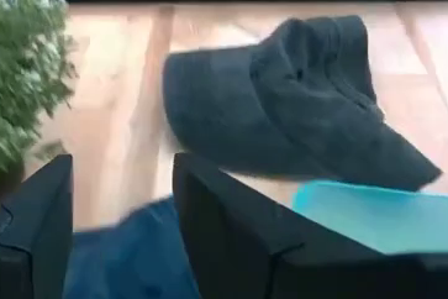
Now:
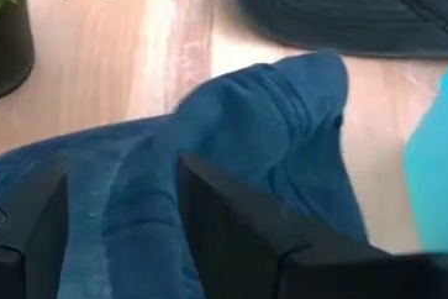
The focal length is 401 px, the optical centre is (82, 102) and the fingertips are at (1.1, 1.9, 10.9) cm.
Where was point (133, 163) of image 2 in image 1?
[84, 269]
